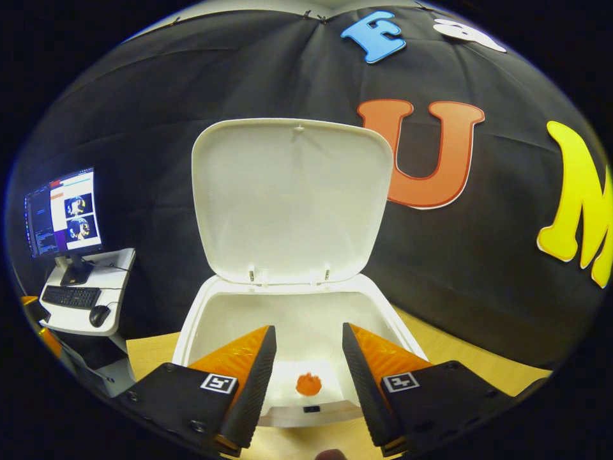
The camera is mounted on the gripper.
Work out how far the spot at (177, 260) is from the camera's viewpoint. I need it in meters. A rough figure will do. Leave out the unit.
0.85

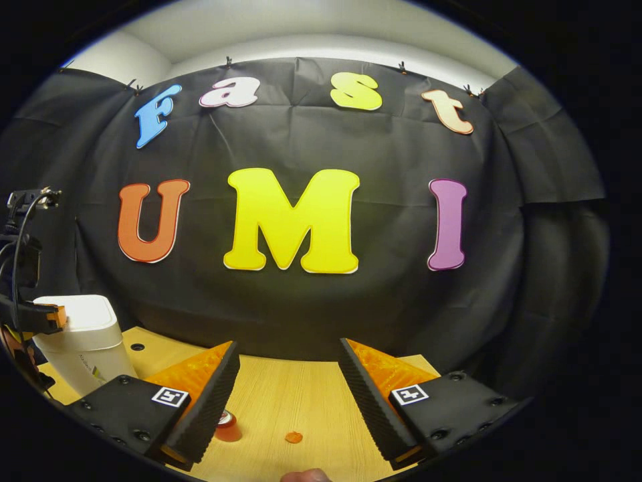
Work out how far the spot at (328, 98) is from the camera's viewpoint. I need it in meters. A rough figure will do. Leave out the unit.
0.62

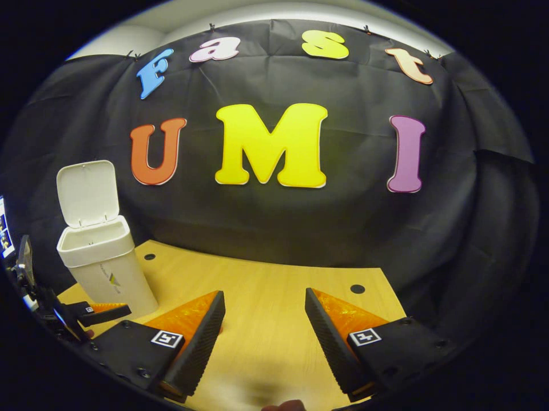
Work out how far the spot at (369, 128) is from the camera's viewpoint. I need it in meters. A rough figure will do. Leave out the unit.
0.50

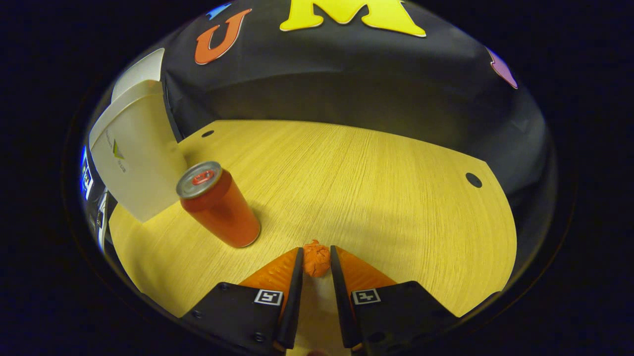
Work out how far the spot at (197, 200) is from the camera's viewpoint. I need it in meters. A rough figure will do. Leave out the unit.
0.10

